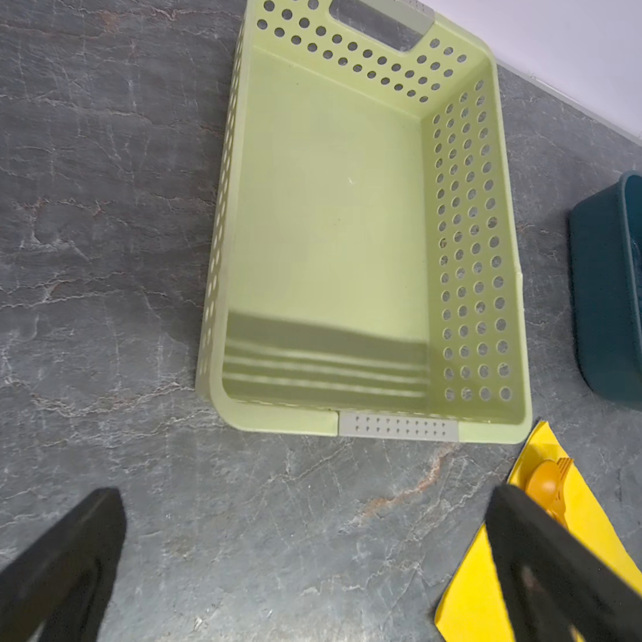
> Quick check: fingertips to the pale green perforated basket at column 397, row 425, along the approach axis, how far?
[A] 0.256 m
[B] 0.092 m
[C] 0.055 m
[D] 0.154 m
[B] 0.092 m
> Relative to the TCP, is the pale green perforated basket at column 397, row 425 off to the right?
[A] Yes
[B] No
[A] Yes
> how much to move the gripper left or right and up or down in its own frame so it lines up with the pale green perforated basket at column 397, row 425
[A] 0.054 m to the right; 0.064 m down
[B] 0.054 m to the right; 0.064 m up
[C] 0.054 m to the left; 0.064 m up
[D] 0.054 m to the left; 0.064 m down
[A] 0.054 m to the right; 0.064 m down
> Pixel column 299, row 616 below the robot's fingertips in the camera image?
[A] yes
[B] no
[A] yes
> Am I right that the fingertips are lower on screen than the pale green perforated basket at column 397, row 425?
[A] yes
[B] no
[A] yes
